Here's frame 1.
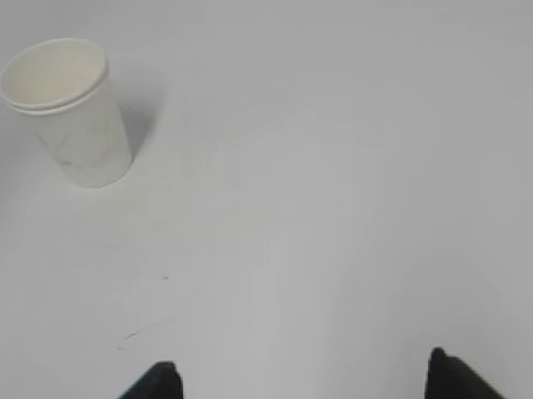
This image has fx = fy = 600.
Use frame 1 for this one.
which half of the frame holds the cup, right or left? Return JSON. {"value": "left"}
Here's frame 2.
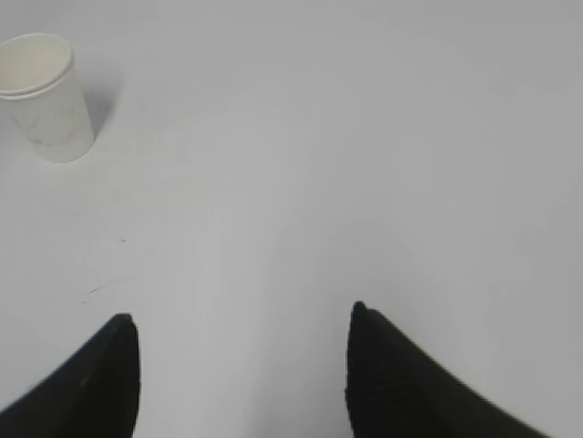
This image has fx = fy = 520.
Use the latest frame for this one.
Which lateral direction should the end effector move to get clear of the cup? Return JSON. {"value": "right"}
